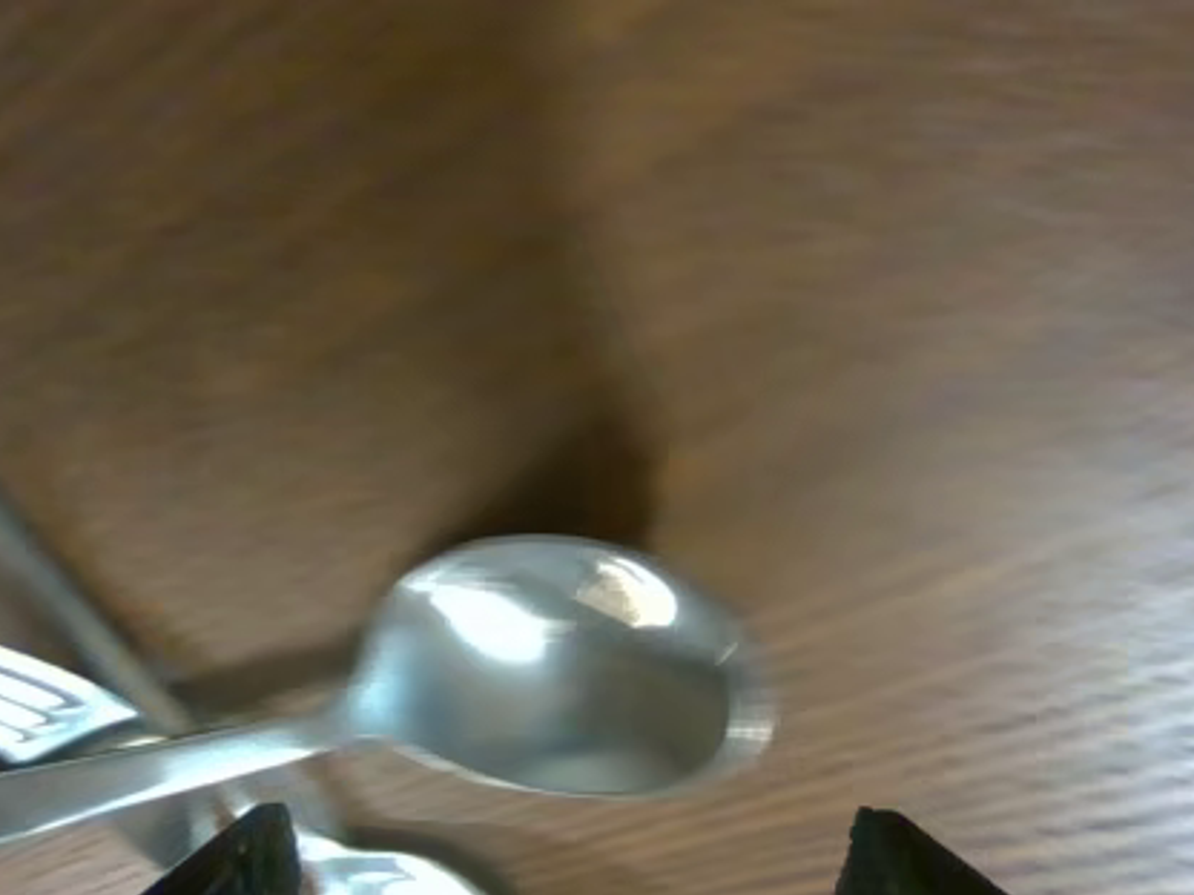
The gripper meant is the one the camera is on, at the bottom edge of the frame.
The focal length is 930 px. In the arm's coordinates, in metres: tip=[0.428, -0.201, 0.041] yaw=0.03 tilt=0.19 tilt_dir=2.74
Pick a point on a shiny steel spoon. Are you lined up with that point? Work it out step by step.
Shiny steel spoon: at (555, 675)
Where the gripper would land: (617, 666)
Offset right in the image ≈ -0.009 m
Offset up in the image ≈ -0.003 m
Image right, in the arm's axes = (cos(yaw), sin(yaw)) = (cos(0.03), sin(0.03)) = (1.000, 0.030)
Image up, in the arm's axes = (-sin(yaw), cos(yaw)) = (-0.030, 1.000)
Move = offset right * image right + offset up * image up = -0.009 * (1.000, 0.030) + (-0.003) * (-0.030, 1.000) = (-0.009, -0.003) m
Target = tip + move = (0.428, -0.201) + (-0.009, -0.003) = (0.419, -0.204) m
Length of the move = sqrt((-0.009)^2 + (-0.003)^2) = 0.009 m
Lined up (within 0.02 m)? 0.009 < 0.02, so yes
